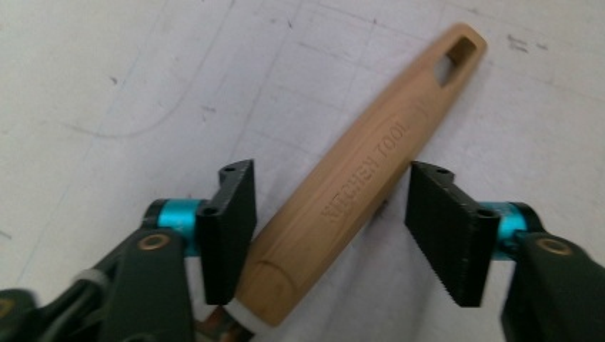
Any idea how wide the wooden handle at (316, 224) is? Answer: 23 millimeters
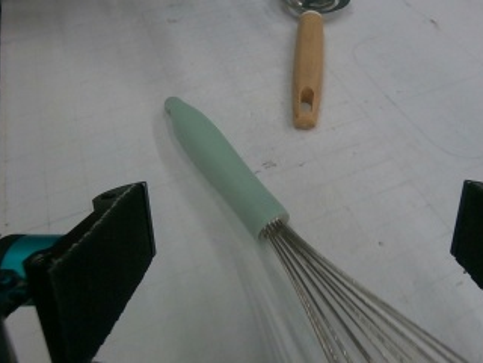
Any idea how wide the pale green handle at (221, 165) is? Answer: 24 millimeters
